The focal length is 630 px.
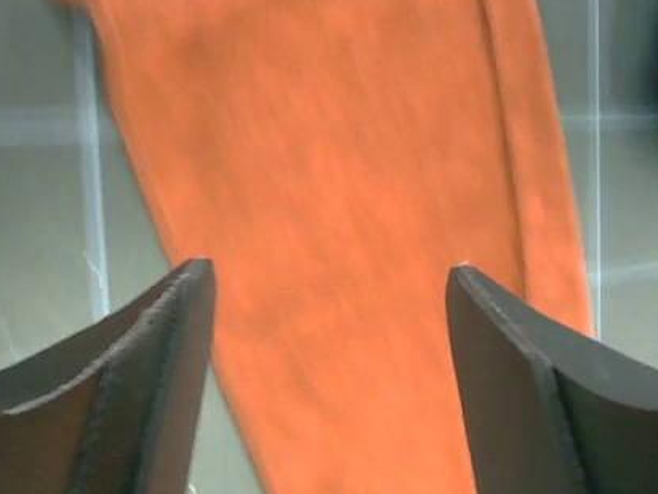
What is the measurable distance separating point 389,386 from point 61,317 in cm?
18.2

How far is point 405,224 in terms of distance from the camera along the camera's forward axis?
1.183 feet

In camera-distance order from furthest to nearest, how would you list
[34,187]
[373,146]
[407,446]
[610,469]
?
[407,446] → [373,146] → [34,187] → [610,469]

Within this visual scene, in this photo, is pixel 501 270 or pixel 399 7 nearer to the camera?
pixel 399 7

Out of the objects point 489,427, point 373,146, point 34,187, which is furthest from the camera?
point 373,146

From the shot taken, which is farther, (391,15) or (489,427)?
(391,15)

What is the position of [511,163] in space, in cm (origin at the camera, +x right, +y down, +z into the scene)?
(11.4, -5.2, 38.7)

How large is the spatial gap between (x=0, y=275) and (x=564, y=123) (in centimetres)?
33.5

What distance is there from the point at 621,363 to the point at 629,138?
39.3 centimetres

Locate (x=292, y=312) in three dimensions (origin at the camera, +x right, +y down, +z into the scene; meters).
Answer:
(-0.019, 0.034, 0.338)

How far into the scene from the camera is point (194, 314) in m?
0.13

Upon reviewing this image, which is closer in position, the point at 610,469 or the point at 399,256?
the point at 610,469

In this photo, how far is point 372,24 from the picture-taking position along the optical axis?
337 millimetres

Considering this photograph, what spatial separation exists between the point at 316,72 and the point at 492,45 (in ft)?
0.39

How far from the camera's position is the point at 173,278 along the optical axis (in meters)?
0.13

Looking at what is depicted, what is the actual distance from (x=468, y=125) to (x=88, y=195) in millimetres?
215

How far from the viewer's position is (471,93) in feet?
1.21

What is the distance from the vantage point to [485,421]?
11.4 cm

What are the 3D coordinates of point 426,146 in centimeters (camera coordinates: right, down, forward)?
(5.7, -5.9, 36.0)

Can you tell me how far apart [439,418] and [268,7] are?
0.26 meters

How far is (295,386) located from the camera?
344 millimetres

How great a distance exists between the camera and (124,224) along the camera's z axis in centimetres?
29.7

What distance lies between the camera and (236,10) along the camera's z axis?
0.30 m
